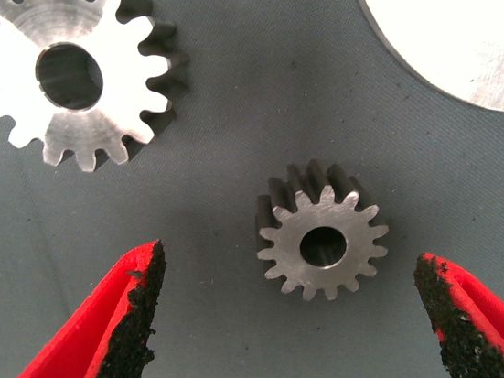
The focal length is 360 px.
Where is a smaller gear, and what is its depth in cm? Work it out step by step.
Position in the image: (324, 243)
Edges: (269, 187), (355, 277)
Apparent span = sqrt((355 - 269)^2 + (277 - 187)^2) = 124 px
True span: about 4.3 cm
Distance = focal length * true span / apparent span = 360 * 4.3 / 124 = 12.5 cm
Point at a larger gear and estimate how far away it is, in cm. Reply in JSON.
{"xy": [69, 76], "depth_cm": 9.6}
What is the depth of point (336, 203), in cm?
11.1
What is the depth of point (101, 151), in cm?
9.8
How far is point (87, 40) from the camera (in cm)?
8.6
